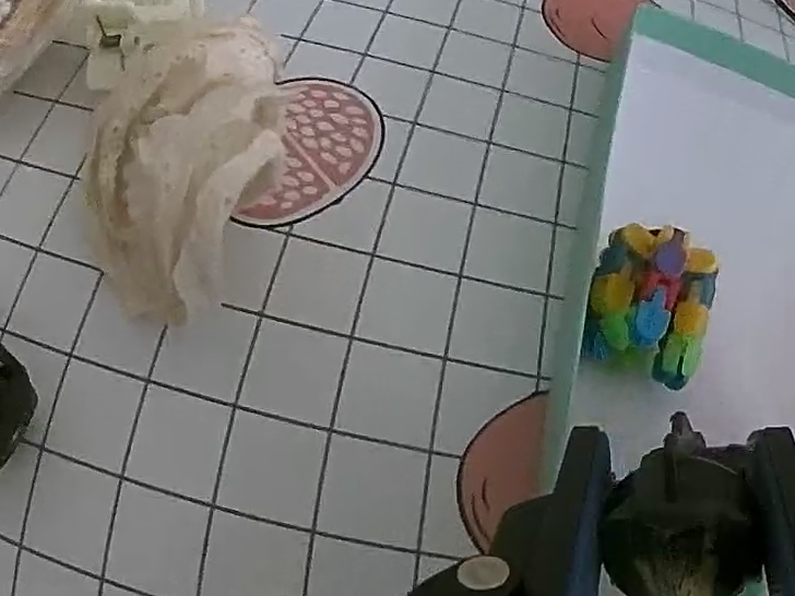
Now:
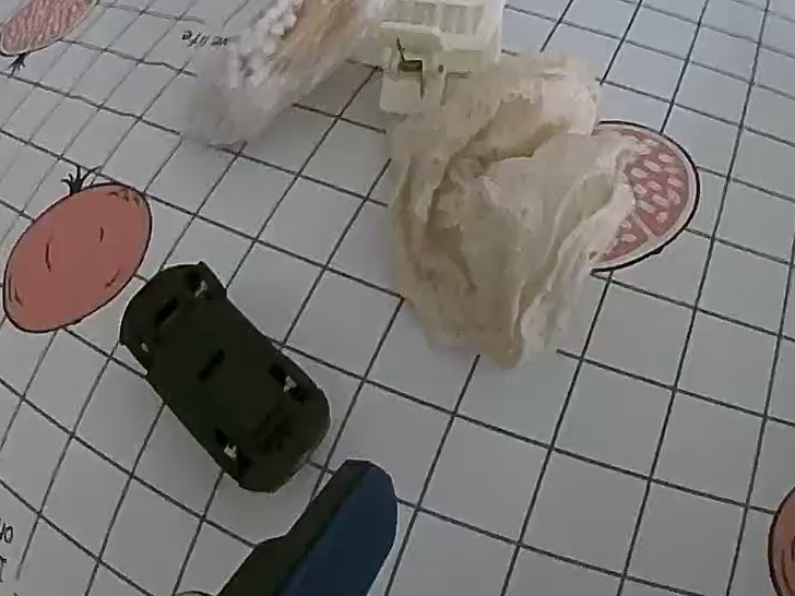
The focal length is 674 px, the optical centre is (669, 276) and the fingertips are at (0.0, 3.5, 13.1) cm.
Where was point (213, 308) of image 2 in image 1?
out of view
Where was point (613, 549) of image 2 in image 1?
[300, 505]
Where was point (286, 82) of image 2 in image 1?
[3, 70]
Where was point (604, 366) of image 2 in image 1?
[283, 320]
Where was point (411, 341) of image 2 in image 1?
[109, 313]
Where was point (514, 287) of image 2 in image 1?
[163, 242]
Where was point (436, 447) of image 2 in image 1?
[134, 415]
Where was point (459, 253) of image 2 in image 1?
[131, 218]
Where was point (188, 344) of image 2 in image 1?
out of view
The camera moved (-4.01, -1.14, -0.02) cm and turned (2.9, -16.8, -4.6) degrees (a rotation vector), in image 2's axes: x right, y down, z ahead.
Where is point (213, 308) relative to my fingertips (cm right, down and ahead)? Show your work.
Match in image 1: out of view, so can't triangulate
Estimated depth ~ 15.5 cm
Right of the camera ~ -12.6 cm
Down from the camera ~ 0.9 cm
From the fingertips = (right, down, depth) - fingertips = (-12.6, 0.9, 15.5) - (0.0, 3.5, 13.1) = (-12.6, -2.6, 2.4) cm
Between the fingers? no
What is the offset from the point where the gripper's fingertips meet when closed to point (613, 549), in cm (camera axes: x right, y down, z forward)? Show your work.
Match in image 1: (300, 505)
Lens distortion: too large to triangulate
Estimated depth ~ 17.2 cm
Right of the camera ~ -1.5 cm
Down from the camera ~ 7.4 cm
From the fingertips = (right, down, depth) - fingertips = (-1.5, 7.4, 17.2) - (0.0, 3.5, 13.1) = (-1.5, 3.9, 4.1) cm
Between the fingers? no
